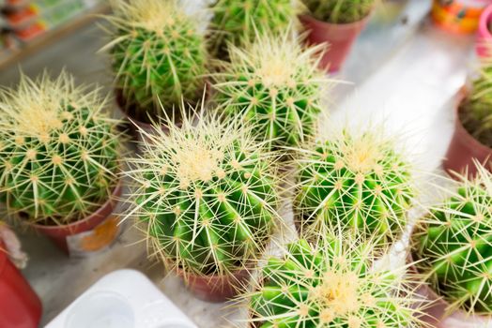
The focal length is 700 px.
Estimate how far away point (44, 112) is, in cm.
46.9
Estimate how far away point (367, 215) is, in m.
0.448
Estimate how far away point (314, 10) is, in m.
0.646
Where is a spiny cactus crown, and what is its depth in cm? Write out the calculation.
Position in the image: (206, 196)
Edge pixels: (187, 121), (226, 273)
Span in pixels = √((226 - 187)² + (273 - 121)²) = 157 px
Physical span ≈ 10.0 cm
Depth = focal length × physical span / span in pixels = 700 × 10.0 / 157 = 44.6 cm
